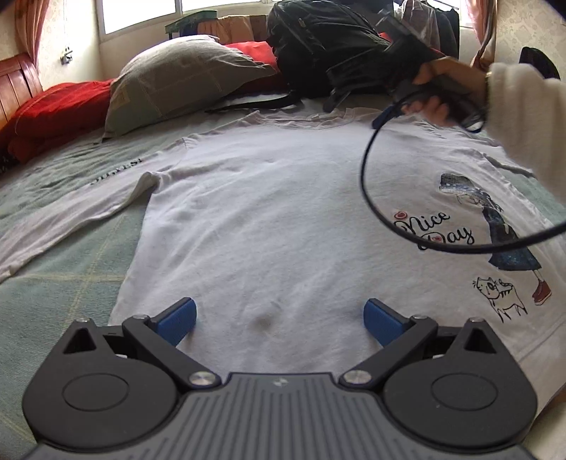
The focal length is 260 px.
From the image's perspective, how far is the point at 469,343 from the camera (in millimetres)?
70

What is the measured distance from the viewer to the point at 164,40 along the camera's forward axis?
164.9 cm

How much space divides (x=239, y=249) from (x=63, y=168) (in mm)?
498

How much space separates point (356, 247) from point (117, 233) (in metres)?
0.21

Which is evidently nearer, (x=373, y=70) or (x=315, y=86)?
(x=373, y=70)

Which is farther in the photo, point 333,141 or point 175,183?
point 333,141

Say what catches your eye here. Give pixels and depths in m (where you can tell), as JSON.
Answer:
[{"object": "white sleeve", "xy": [527, 117]}, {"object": "grey pillow", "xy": [180, 78], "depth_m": 0.516}, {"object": "green bedspread", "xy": [60, 283], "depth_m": 0.169}, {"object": "white long-sleeved shirt", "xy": [276, 219], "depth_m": 0.216}, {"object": "black backpack", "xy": [329, 42], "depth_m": 0.465}]

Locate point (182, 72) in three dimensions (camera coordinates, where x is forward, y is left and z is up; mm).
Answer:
(517, 237, 404)

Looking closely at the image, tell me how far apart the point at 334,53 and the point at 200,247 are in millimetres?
518

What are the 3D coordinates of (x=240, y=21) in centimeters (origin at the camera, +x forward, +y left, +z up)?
(128.3, 26.2, 142.4)

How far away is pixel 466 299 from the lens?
0.14 metres

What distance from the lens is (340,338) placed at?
13.6cm

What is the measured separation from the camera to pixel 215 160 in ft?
1.01

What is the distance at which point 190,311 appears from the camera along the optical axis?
0.13 metres

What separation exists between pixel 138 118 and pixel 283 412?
0.66m

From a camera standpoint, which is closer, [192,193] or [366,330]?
[366,330]

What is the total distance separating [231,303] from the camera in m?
0.16

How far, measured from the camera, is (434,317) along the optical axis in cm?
13.9
